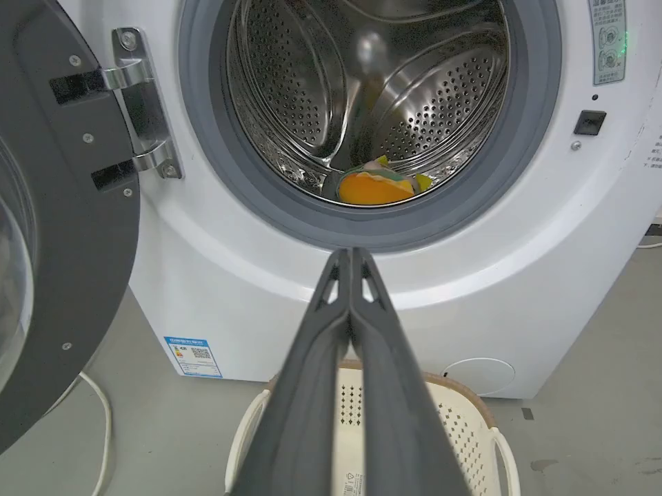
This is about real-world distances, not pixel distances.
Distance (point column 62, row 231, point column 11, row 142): 0.076m
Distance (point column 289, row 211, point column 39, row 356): 0.266m
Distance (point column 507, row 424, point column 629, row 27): 0.568m
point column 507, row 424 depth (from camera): 0.541m
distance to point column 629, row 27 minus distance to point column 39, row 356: -0.076m
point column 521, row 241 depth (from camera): 0.364m
